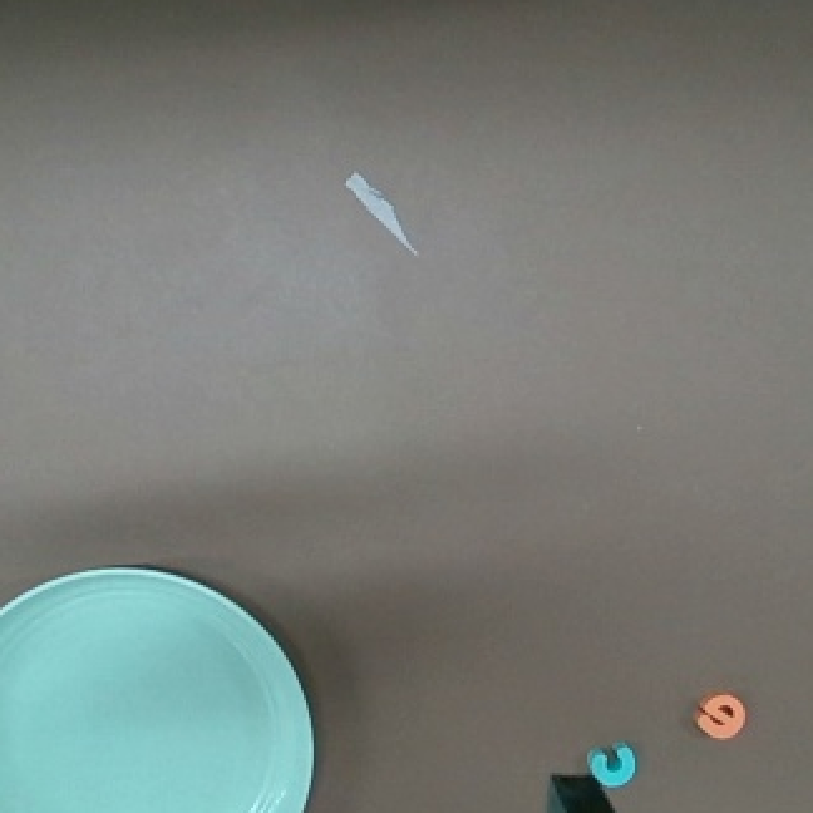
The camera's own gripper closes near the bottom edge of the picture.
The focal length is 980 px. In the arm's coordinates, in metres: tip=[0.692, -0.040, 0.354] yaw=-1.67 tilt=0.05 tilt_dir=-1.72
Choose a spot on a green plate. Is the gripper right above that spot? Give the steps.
Green plate: pixel (126, 751)
Where the gripper would land: (271, 486)
Offset right in the picture: about -0.080 m
Offset up in the picture: about -0.142 m
Picture right, in the arm's axes = (cos(yaw), sin(yaw)) = (cos(-1.67), sin(-1.67)) = (-0.099, -0.995)
Picture up, in the arm's axes = (-sin(yaw), cos(yaw)) = (0.995, -0.099)
Move = offset right * picture right + offset up * picture up = -0.080 * (-0.099, -0.995) + (-0.142) * (0.995, -0.099) = (-0.133, 0.094) m
Target = tip + move = (0.692, -0.040) + (-0.133, 0.094) = (0.559, 0.054) m
Length of the move = sqrt((-0.133)^2 + 0.094^2) = 0.163 m
Lined up (within 0.02 m)? 0.163 >= 0.02, so no
